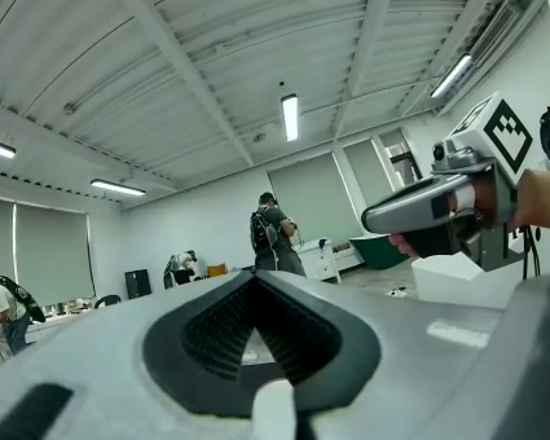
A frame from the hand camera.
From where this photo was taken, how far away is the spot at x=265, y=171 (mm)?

Close to 4302 mm.

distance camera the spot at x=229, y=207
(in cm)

About 431.1 cm from the camera.

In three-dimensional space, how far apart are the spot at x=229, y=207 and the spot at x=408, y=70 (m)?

Around 4.392 m.

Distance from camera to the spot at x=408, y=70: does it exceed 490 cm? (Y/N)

N

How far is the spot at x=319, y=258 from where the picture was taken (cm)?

About 371.2 cm.

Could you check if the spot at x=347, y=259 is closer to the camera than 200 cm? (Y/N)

N

